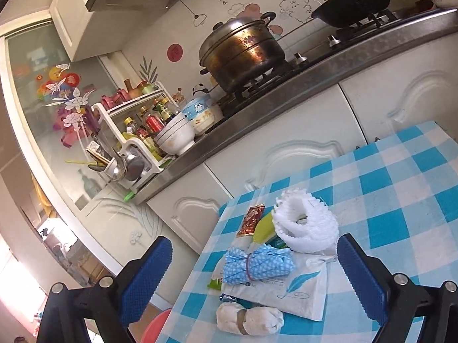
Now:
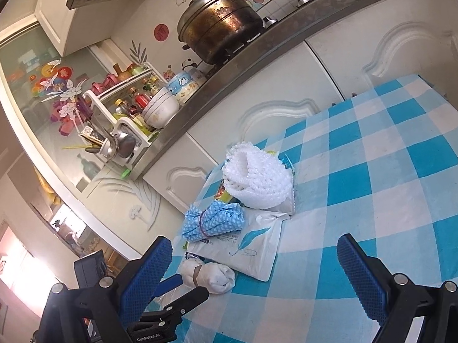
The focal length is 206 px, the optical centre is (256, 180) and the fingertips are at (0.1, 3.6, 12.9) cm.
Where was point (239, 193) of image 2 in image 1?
[296, 240]
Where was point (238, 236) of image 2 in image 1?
[285, 279]
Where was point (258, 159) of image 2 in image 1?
[312, 206]
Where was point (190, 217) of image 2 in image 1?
[231, 260]
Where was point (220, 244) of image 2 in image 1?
[265, 287]
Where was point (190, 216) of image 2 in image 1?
[231, 259]
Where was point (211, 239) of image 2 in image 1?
[254, 282]
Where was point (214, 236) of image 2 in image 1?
[259, 279]
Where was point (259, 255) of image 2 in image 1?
[312, 297]
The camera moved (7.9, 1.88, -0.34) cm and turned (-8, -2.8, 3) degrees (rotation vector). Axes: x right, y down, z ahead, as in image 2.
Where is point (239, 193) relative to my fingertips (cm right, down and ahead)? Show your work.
Match in image 1: (296, 240)
Lens distortion: small
Corrected for the turn = (296, 240) rotated by (8, 2.8, -3) degrees = (308, 208)
Parallax in x = 308 - 239 = 69 px
Pixels from centre = 308 - 256 = 52 px
Depth = (focal length × move right - pixels from centre × move ahead) / parallax = (206 × 7.9 - 52 × (-0.34)) / 69 = (1627.4 - (-17.68)) / 69 = 1645.08 / 69 = 23.8 cm
Right of the camera = (x - centre x) × depth / focal length = (239 - 256) × 23.8 / 206 = -2.0 cm
Down from the camera = (y - centre y) × depth / focal length = (193 - 180) × 23.8 / 206 = 1.5 cm
From the fingertips = (right, down, depth) - fingertips = (-2.0, 1.5, 23.8) - (0.1, 3.6, 12.9) = (-2.1, -2.1, 10.9) cm
Between the fingers? no
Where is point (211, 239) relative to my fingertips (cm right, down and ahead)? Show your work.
Match in image 1: (254, 282)
Lens distortion: large, but it has little effect on this depth
Corrected for the turn = (254, 282) rotated by (8, 2.8, -3) degrees = (268, 248)
Parallax in x = 268 - 211 = 57 px
Pixels from centre = 268 - 256 = 12 px
Depth = (focal length × move right - pixels from centre × move ahead) / parallax = (206 × 7.9 - 12 × (-0.34)) / 57 = (1627.4 - (-4.08)) / 57 = 1631.48 / 57 = 28.6 cm
Right of the camera ≈ -6.5 cm
Down from the camera ≈ 8.7 cm
From the fingertips = (right, down, depth) - fingertips = (-6.5, 8.7, 28.6) - (0.1, 3.6, 12.9) = (-6.6, 5.1, 15.7) cm
Between the fingers? no
